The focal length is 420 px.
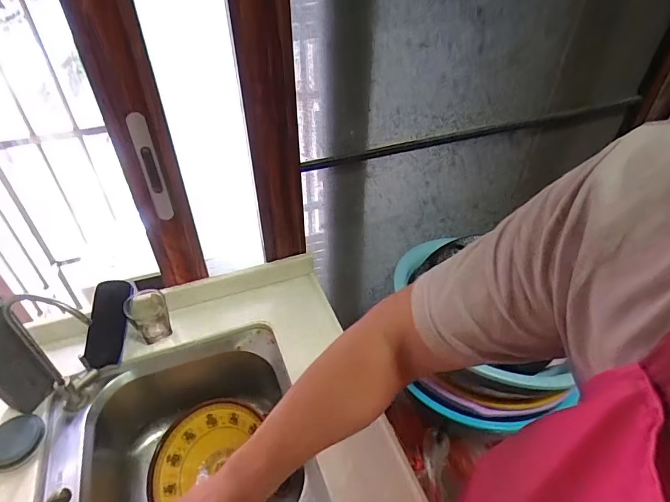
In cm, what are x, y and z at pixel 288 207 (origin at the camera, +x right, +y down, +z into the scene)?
(-9.8, -9.1, 87.0)

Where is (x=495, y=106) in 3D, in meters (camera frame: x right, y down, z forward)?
(0.316, -0.287, 0.865)

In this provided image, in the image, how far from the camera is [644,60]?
2.882ft

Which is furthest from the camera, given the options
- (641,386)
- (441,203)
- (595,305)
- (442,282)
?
(441,203)

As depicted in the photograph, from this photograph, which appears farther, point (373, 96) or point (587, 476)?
point (373, 96)

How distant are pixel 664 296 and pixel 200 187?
50.79 inches

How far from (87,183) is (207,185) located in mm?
535

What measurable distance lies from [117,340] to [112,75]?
0.473 meters

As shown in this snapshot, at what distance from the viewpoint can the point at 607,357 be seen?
25.8 centimetres

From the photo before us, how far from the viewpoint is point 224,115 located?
1029 mm

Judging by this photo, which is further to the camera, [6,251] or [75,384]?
[6,251]

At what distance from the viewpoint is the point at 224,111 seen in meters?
1.019

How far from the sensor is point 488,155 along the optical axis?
2.985 ft

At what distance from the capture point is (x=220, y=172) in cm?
124.5

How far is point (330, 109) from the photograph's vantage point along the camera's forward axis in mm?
728

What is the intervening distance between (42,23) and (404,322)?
4.437 ft

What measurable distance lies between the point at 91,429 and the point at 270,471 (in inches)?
14.65

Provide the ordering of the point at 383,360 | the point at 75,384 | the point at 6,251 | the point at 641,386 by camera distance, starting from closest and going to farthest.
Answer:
the point at 641,386 → the point at 383,360 → the point at 75,384 → the point at 6,251

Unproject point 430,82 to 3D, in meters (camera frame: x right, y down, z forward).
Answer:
(0.163, -0.293, 0.749)

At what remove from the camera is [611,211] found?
0.252 metres

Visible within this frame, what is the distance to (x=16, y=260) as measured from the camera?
1.311 m

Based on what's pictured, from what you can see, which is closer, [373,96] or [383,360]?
[383,360]

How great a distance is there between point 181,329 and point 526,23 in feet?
2.679
